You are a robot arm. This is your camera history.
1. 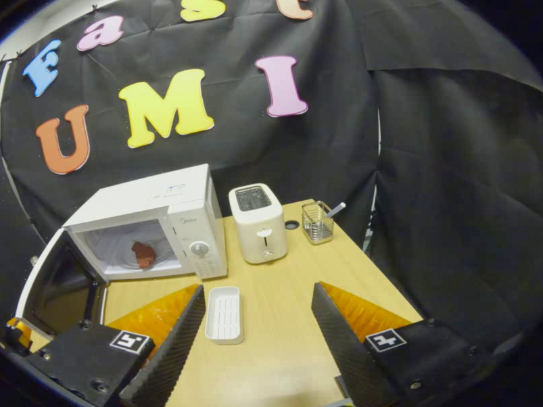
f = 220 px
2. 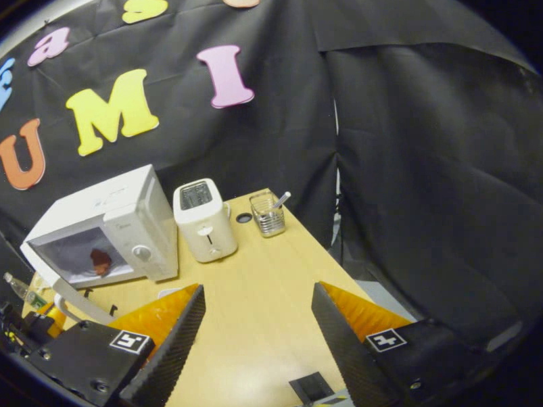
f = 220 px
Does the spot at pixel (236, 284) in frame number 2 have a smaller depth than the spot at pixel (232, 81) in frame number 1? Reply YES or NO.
YES.
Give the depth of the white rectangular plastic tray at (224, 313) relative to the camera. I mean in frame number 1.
40.9 centimetres.
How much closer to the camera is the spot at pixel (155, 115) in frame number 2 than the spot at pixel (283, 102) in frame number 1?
12.0 centimetres.
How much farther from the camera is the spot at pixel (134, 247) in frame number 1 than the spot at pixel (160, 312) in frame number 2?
46.8 centimetres.
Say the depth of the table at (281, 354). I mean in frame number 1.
31.1 centimetres.
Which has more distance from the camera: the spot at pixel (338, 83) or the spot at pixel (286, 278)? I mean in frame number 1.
The spot at pixel (338, 83).
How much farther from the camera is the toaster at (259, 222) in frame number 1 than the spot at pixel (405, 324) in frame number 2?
42.5 centimetres.
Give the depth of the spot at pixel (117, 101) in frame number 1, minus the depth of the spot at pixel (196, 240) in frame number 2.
12.5 centimetres.
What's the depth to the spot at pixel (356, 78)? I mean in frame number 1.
77.1 centimetres.
